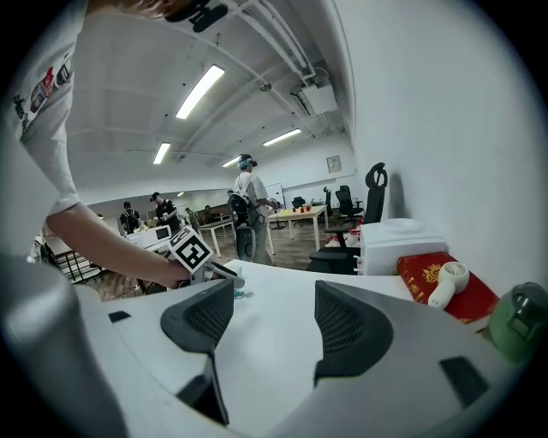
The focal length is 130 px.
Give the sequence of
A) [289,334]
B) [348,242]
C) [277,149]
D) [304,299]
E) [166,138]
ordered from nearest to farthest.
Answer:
[289,334]
[304,299]
[348,242]
[166,138]
[277,149]

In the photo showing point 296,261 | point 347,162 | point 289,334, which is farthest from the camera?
point 347,162

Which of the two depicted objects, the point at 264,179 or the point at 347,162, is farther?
the point at 264,179

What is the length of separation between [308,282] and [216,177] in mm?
6550

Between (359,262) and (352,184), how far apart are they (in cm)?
451.5

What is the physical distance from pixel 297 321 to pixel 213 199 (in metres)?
6.572

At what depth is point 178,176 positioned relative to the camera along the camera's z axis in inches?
181.06

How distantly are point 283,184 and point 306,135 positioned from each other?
86.92 inches

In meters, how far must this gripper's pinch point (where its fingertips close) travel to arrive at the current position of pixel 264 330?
0.240

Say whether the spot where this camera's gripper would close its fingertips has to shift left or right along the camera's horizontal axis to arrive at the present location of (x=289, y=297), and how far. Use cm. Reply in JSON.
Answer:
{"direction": "right", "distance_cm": 6.1}

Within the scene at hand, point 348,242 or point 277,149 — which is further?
point 277,149

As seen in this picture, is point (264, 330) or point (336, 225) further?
point (336, 225)

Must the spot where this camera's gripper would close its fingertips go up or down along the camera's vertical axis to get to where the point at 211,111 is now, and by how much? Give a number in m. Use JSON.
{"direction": "up", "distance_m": 2.831}

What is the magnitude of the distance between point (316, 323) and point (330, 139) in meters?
5.391

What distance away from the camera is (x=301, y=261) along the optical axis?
2111mm

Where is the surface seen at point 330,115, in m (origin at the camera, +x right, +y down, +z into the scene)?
(1.782, -3.033, 3.040)

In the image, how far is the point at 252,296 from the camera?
36.5 centimetres

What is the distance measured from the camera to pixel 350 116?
2020 millimetres

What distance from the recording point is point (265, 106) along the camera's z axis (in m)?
2.829

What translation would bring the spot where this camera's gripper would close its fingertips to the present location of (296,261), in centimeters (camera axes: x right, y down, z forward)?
(45.5, 71.1, 205.6)

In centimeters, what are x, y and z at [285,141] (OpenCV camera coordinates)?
(58.5, -306.7, 472.5)

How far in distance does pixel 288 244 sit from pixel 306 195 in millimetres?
2829

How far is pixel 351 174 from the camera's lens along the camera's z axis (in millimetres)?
4020

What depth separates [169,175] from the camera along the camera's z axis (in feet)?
14.178

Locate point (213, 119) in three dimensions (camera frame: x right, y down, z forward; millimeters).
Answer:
(-1587, -2730, 2886)

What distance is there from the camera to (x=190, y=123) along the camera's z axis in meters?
2.846

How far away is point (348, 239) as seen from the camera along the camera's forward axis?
142.3 cm
